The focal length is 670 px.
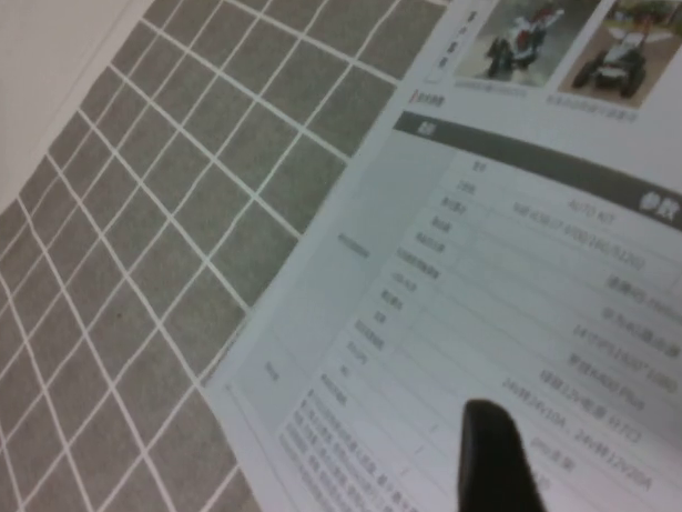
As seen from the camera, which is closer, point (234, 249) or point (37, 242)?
point (234, 249)

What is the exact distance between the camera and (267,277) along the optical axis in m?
0.31

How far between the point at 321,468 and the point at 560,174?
12.2 cm

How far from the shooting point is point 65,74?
1.804 ft

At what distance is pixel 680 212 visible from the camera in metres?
0.17

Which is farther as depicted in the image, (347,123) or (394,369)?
(347,123)

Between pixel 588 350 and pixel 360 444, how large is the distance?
79 mm

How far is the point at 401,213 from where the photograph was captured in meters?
0.26

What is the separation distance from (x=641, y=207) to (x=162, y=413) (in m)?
0.23

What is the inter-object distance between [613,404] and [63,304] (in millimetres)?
340

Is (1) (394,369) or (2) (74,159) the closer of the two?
(1) (394,369)

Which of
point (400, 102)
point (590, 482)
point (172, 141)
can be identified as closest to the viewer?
point (590, 482)

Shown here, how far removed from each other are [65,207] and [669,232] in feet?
1.30

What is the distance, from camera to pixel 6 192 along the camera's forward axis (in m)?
0.54

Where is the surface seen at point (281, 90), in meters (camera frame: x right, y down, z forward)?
(-0.032, -0.088, 0.362)

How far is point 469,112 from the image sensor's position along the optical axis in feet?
0.83

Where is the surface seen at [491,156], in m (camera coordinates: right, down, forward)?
(0.052, -0.034, 0.232)

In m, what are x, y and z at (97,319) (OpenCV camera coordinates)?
(-0.137, 0.036, 0.380)

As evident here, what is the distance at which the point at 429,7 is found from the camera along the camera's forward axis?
1.038 feet

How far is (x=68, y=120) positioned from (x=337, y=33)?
0.27m

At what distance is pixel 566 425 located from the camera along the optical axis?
0.17 meters

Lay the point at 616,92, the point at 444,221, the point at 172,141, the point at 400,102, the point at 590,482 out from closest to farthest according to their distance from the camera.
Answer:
the point at 590,482 < the point at 616,92 < the point at 444,221 < the point at 400,102 < the point at 172,141

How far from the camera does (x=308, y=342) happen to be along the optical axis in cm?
26.3
